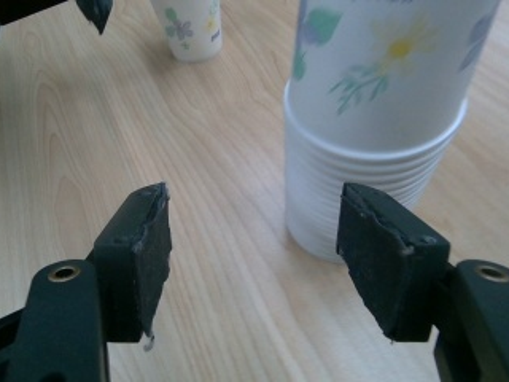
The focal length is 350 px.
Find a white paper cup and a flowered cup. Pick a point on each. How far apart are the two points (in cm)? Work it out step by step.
White paper cup: at (325, 164), depth ≈ 14.5 cm
Flowered cup: at (188, 18), depth ≈ 30.9 cm
Gap across the image ≈ 16.2 cm
Depth gap = 30.9 - 14.5 = 16.4 cm
Straight-line distance = √(gap across the image² + depth gap²) = √(16.2² + 16.4²) = 23.1 cm
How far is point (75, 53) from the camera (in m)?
0.399
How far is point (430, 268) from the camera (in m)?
0.069
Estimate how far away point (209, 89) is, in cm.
32.5
